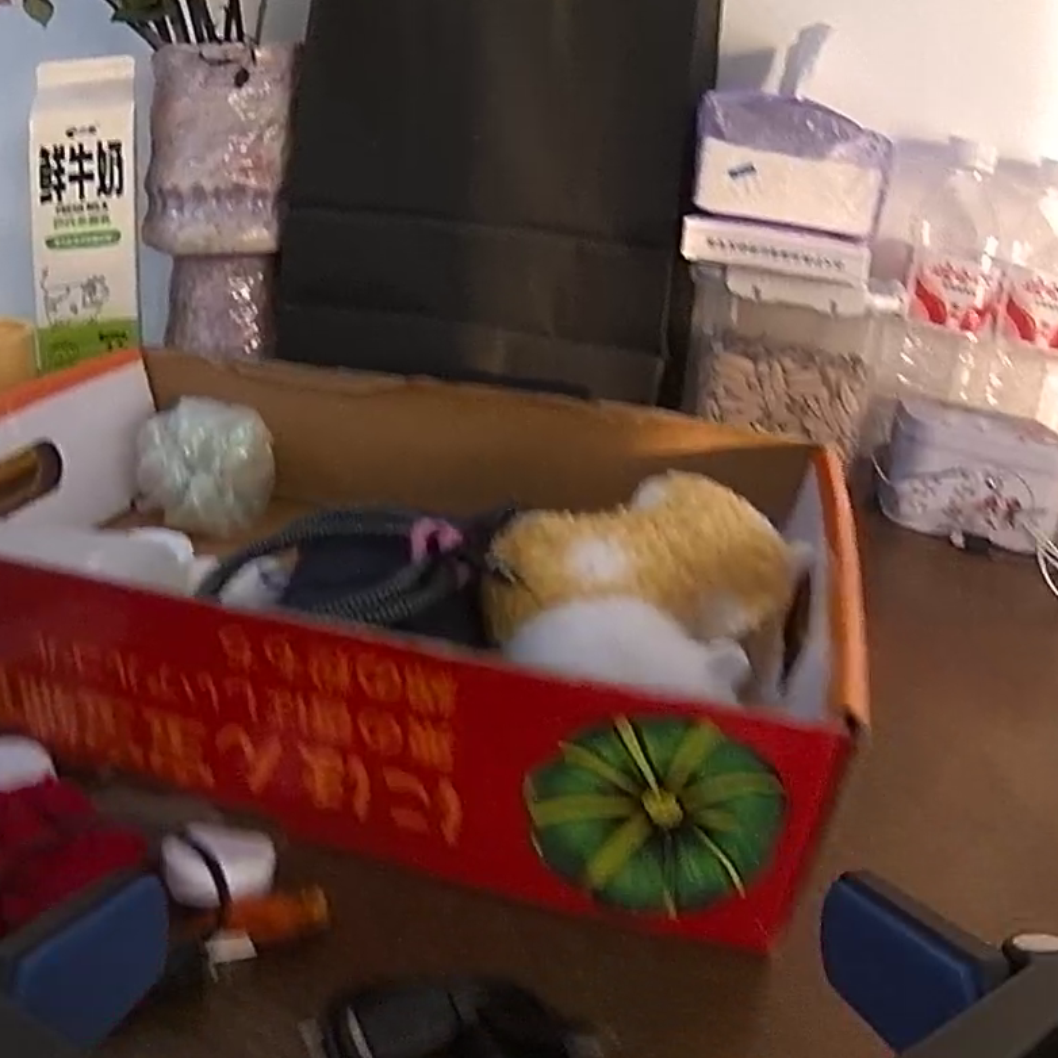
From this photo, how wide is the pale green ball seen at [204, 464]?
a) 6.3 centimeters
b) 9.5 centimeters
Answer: a
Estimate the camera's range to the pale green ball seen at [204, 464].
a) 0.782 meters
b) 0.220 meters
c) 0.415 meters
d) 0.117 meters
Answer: c
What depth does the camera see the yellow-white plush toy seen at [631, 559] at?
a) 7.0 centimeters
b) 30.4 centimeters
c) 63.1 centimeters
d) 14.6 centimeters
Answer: b
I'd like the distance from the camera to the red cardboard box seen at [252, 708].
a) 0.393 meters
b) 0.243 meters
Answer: b
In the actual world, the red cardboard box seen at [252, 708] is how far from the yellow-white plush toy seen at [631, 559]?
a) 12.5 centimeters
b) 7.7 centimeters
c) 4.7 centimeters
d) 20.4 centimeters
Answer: a
